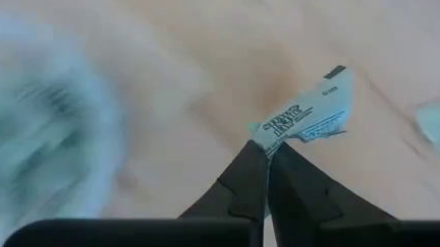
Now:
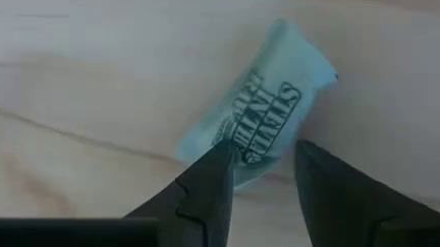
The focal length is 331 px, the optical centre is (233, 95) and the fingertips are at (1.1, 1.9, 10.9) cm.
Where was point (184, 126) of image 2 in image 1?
[431, 99]
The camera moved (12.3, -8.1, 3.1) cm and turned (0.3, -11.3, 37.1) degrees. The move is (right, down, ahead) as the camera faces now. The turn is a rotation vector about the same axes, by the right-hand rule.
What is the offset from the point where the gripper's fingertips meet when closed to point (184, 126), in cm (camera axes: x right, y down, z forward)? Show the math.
Same point in image 1: (431, 99)
Lens distortion: small
Corrected for the turn = (431, 99) rotated by (-0.3, 11.3, -37.1) degrees = (483, -59)
Parallax in x = 483 − 184 = 299 px
Pixels from centre = 483 − 233 = 250 px
Depth = (focal length × move right − pixels from centre × move ahead) / parallax = (331 × 12.3 − 250 × 3.1) / 299 = (4071.3 − 775) / 299 = 3296.3 / 299 = 11.0 cm
Right of the camera = (x − centre x) × depth / focal length = (184 − 233) × 11.0 / 331 = -1.6 cm
Down from the camera = (y − centre y) × depth / focal length = (126 − 95) × 11.0 / 331 = 1.0 cm
Offset = (right, down, depth) − fingertips = (-1.6, 1.0, 11.0) − (1.1, 1.9, 10.9) = (-2.7, -0.9, 0.1) cm
Between the fingers? maybe
